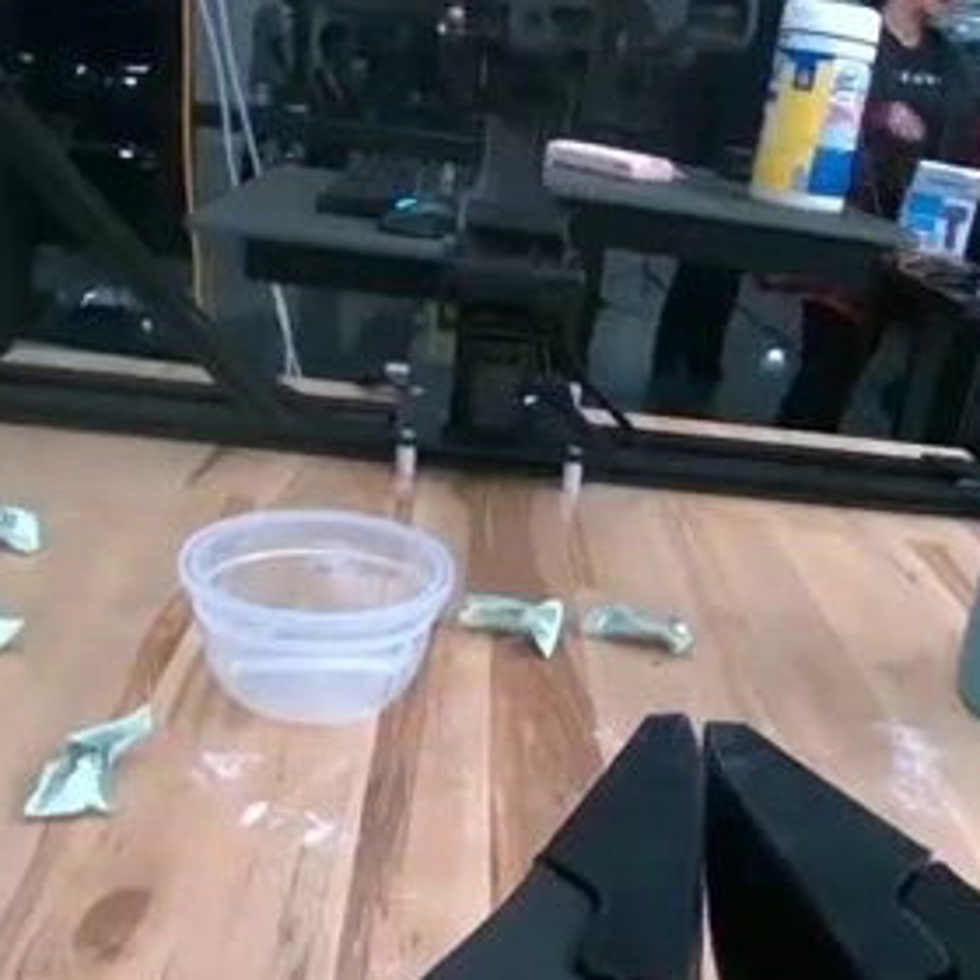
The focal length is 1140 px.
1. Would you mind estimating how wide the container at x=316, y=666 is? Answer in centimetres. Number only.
8.7
